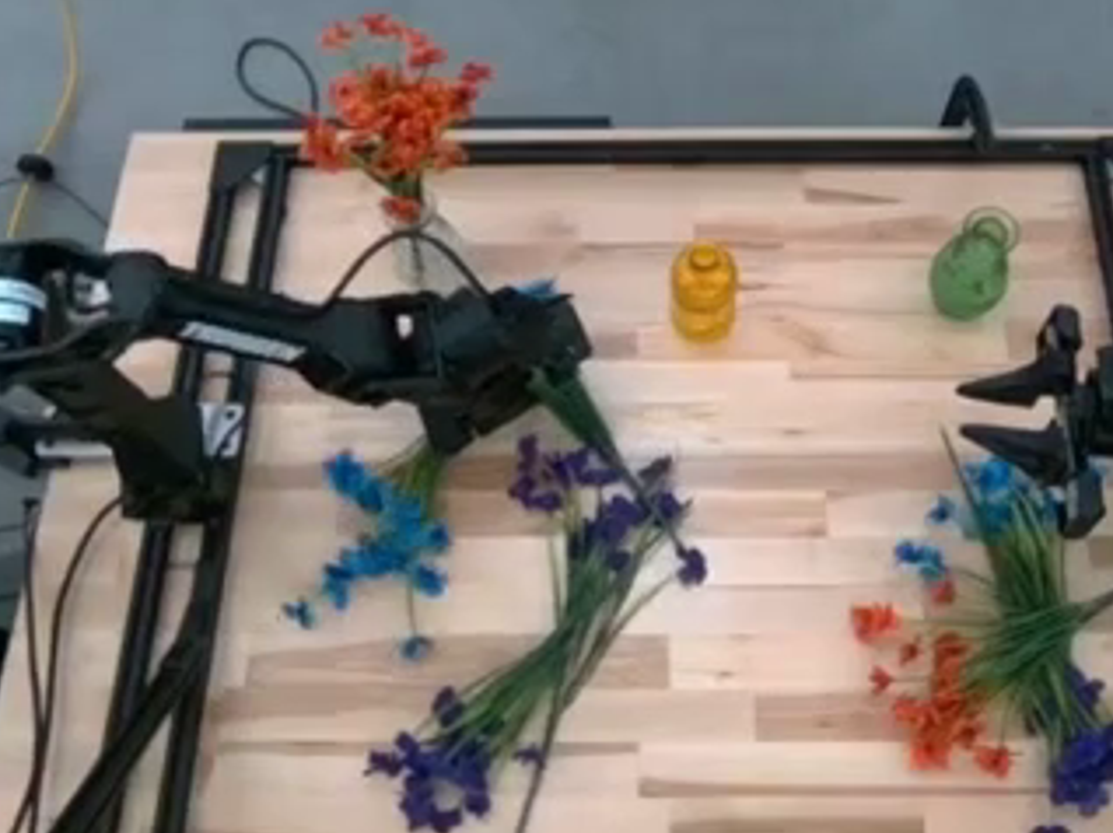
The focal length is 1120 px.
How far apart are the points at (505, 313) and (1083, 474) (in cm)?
44.8
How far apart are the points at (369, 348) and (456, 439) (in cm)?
20.2
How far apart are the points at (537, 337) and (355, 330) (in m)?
0.141
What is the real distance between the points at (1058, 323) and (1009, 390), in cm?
6.5
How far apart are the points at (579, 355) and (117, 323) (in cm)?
37.9
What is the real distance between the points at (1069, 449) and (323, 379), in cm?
56.4
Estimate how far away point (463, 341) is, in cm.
87.1
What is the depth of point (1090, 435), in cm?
84.6
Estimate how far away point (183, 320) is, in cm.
71.9
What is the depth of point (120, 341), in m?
0.710
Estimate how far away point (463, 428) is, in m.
1.015
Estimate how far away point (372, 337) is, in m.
0.842
